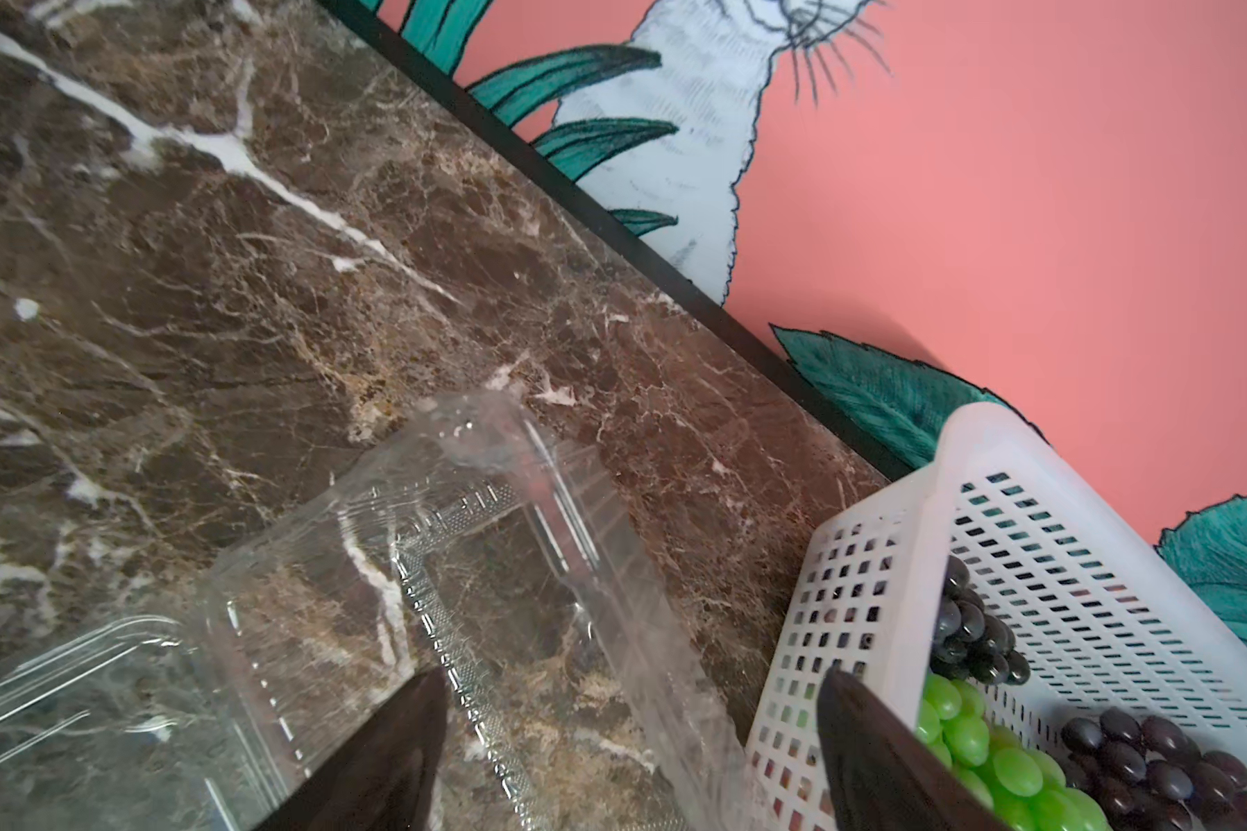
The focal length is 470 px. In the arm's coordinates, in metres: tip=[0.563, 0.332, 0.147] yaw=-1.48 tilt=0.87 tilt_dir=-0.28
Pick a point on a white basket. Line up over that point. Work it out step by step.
White basket: pixel (1122, 639)
Going straight down, the gripper lands at: (519, 645)
Error right in the picture ≈ 0.294 m
Error up in the picture ≈ 0.001 m
Picture right, in the arm's axes = (cos(yaw), sin(yaw)) = (cos(-1.48), sin(-1.48)) = (0.091, -0.996)
Picture up, in the arm's axes = (-sin(yaw), cos(yaw)) = (0.996, 0.091)
Move = error right * picture right + error up * picture up = 0.294 * (0.091, -0.996) + 0.001 * (0.996, 0.091) = (0.028, -0.293) m
New position = tip + move = (0.563, 0.332) + (0.028, -0.293) = (0.591, 0.039) m
Distance to move = sqrt(0.028^2 + (-0.293)^2) = 0.294 m
Lined up to begin with (within 0.02 m)? 0.294 >= 0.02, so no
